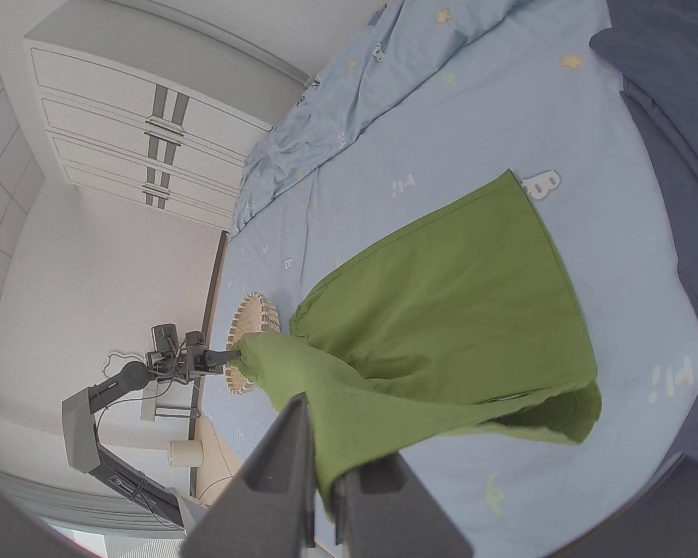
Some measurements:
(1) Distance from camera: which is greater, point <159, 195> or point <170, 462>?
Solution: point <170, 462>
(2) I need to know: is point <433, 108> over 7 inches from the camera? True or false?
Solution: true
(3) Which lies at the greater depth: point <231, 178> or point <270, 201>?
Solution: point <231, 178>
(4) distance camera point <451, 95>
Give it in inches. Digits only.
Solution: 15.2
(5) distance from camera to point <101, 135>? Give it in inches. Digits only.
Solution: 41.3
